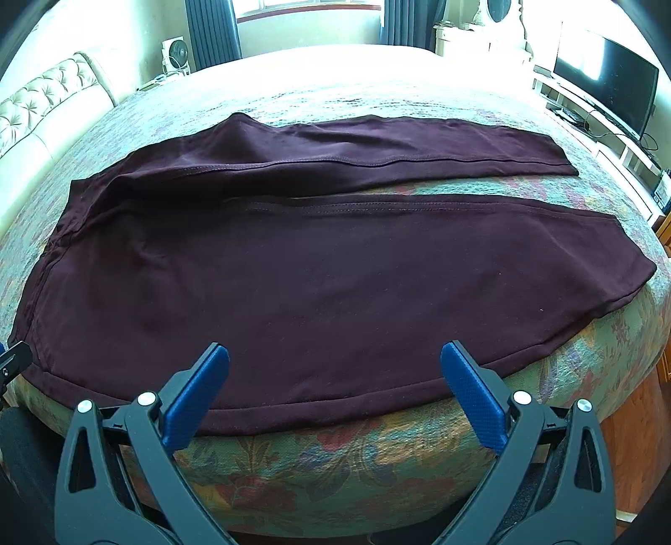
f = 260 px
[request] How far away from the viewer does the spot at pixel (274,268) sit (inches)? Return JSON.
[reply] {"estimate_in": 6.4}
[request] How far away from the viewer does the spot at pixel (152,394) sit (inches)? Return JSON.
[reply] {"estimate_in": 2.4}
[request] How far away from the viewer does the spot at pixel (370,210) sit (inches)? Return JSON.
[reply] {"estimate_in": 7.4}
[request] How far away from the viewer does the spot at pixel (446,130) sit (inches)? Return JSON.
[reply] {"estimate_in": 10.3}
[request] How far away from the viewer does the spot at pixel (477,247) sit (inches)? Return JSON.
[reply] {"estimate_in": 6.8}
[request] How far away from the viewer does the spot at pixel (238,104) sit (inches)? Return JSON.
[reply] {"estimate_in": 12.7}
